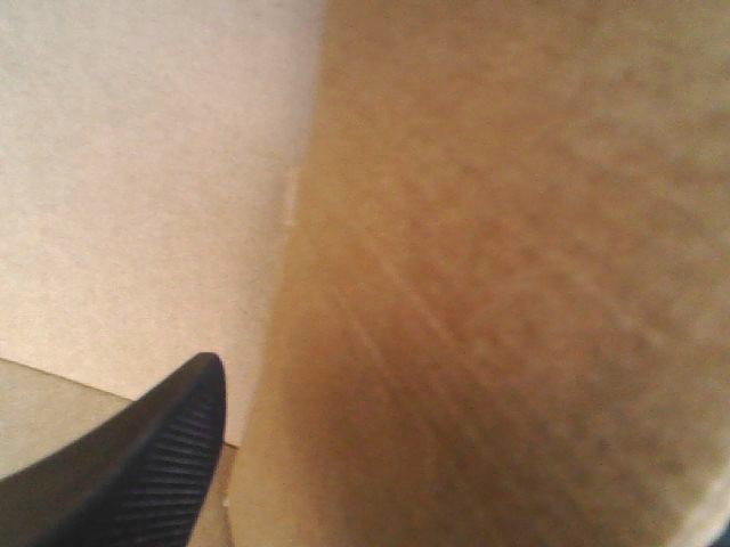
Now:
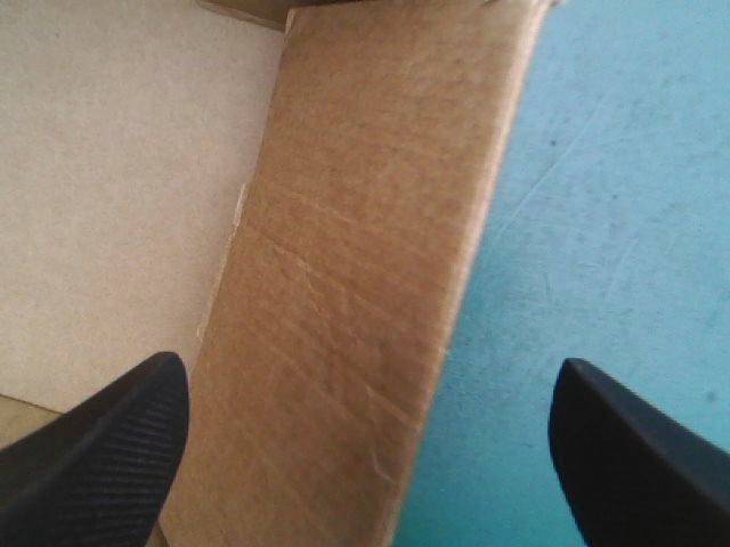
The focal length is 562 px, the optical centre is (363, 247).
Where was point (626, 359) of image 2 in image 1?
out of view
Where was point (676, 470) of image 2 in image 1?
on the gripper
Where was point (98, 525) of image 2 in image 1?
on the gripper
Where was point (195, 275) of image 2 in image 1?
[234, 252]
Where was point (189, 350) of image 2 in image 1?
[227, 339]
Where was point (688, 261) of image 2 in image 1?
out of view
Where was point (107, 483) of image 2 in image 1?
on the gripper
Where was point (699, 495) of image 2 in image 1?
on the gripper
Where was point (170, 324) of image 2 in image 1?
[205, 307]
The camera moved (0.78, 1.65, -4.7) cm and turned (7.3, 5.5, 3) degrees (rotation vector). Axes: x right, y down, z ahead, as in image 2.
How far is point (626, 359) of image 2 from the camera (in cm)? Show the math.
In image 1: out of view, so can't triangulate
Estimated depth ≈ 22.2 cm
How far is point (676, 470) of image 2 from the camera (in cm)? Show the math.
In image 1: it moves with the camera, so can't triangulate
Estimated depth ≈ 7.9 cm
